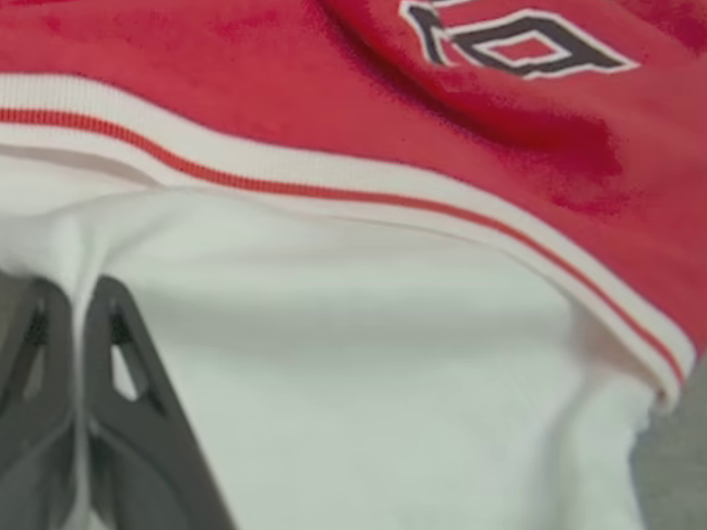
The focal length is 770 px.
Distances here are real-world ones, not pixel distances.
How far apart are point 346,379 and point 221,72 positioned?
74 millimetres

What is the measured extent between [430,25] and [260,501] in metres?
0.127

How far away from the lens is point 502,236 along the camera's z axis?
0.168 m

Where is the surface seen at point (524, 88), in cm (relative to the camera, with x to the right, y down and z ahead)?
(3.7, -4.0, 19.5)

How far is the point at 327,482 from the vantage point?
132mm

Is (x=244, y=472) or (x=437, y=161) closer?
(x=244, y=472)

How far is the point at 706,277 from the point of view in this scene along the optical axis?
7.51 inches

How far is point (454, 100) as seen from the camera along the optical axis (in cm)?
19.3

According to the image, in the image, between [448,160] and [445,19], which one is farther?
[445,19]

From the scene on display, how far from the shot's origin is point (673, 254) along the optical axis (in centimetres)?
18.9

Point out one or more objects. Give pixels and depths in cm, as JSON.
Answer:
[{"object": "garment", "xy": [346, 85], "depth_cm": 18.8}]

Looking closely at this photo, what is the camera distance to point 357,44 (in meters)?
0.199

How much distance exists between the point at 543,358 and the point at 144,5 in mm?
108

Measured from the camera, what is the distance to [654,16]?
0.261 m

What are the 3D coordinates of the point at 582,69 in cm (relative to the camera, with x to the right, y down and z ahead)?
(5.5, -4.9, 21.7)

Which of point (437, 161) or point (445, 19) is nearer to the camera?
point (437, 161)

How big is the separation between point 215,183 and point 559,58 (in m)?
0.108

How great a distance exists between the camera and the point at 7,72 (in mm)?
139
